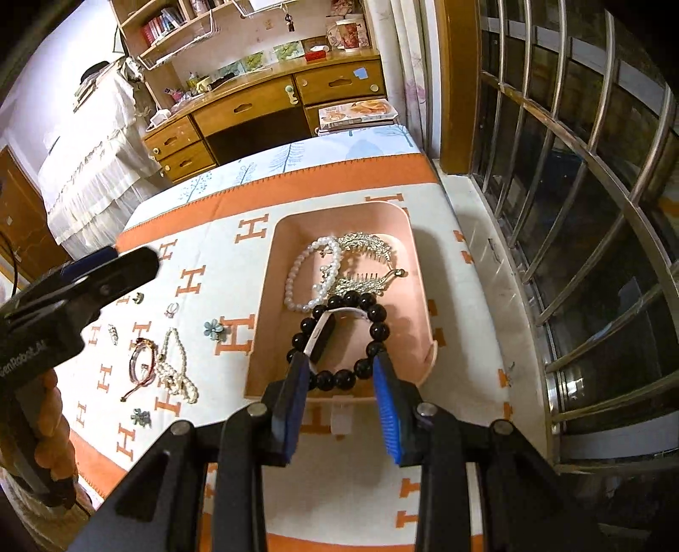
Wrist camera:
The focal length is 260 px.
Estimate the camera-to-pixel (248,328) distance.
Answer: The distance from the camera to pixel (248,328) is 24.9 centimeters.
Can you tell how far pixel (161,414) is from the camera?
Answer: From the lens, pixel (161,414) is about 21.6 centimeters away.
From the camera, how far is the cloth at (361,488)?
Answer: Measured from the camera, the cloth at (361,488) is 15.7 centimeters away.
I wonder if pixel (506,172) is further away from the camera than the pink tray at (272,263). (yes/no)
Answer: Yes.
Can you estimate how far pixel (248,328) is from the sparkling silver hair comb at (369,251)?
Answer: distance from the sparkling silver hair comb at (369,251) to pixel (248,328) is roughly 14.5 centimeters
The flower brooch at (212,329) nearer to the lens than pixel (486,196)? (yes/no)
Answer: Yes.
